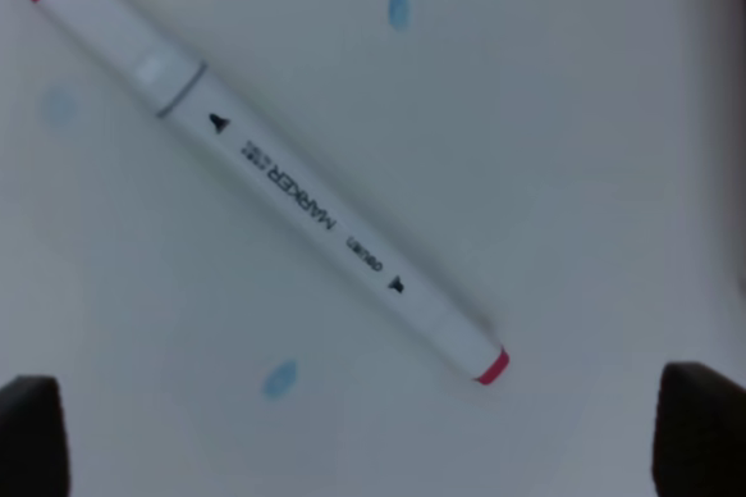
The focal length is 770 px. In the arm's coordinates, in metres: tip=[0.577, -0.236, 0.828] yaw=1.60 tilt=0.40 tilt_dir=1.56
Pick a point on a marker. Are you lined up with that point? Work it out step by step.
Marker: pixel (170, 77)
Where the gripper would land: (213, 203)
Error right in the picture ≈ -0.009 m
Error up in the picture ≈ 0.035 m
Picture right, in the arm's axes = (cos(yaw), sin(yaw)) = (cos(1.60), sin(1.60)) = (-0.029, 1.000)
Picture up, in the arm's axes = (-sin(yaw), cos(yaw)) = (-1.000, -0.029)
Move = error right * picture right + error up * picture up = -0.009 * (-0.029, 1.000) + 0.035 * (-1.000, -0.029) = (-0.035, -0.010) m
New position = tip + move = (0.577, -0.236) + (-0.035, -0.010) = (0.542, -0.246) m
Length of the move = sqrt((-0.035)^2 + (-0.010)^2) = 0.036 m
Lined up (within 0.02 m)? 0.036 >= 0.02, so no
